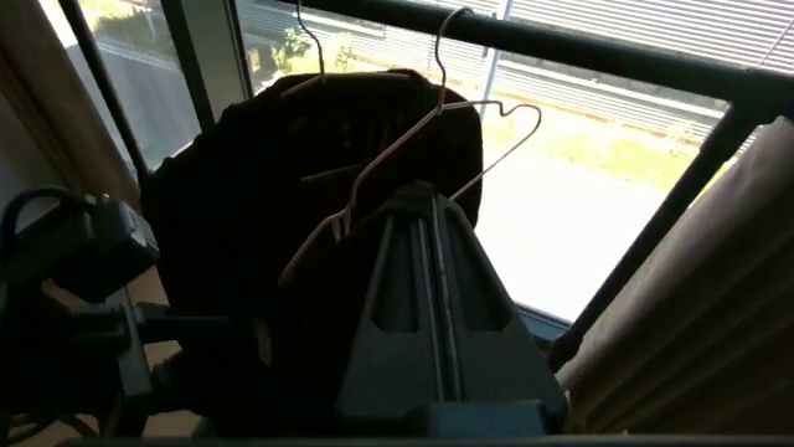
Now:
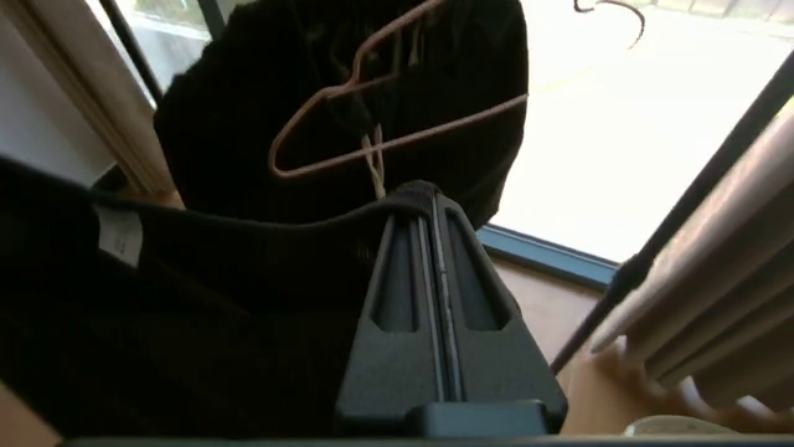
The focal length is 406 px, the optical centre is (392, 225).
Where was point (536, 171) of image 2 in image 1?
[489, 235]
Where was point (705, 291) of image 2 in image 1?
[634, 355]
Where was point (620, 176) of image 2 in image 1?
[563, 244]
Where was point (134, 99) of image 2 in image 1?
[98, 140]
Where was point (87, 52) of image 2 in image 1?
[54, 90]
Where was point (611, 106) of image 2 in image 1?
[554, 183]
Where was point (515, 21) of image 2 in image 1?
[471, 124]
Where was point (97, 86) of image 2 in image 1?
[60, 123]
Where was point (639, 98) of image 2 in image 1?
[578, 179]
